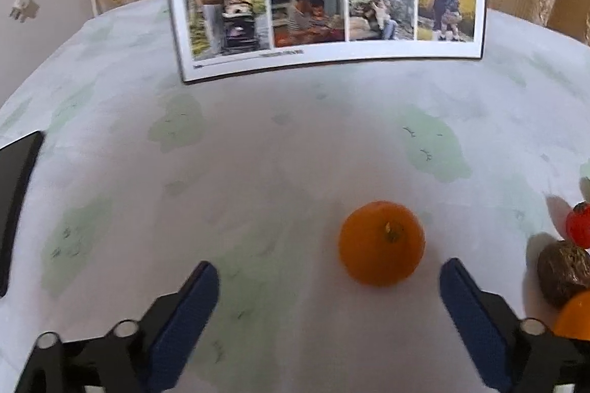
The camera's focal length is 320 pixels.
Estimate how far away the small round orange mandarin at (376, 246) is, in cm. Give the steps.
True size: about 3.8 cm
Edge pixels: (341, 264), (420, 224)
Size in pixels = sqrt((420 - 341)^2 + (264 - 224)^2) = 89 px
Distance = focal length * true size / size in pixels = 320 * 3.8 / 89 = 13.7 cm
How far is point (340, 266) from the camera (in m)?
0.150
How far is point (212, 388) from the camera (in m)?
0.108
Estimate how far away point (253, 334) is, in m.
0.127
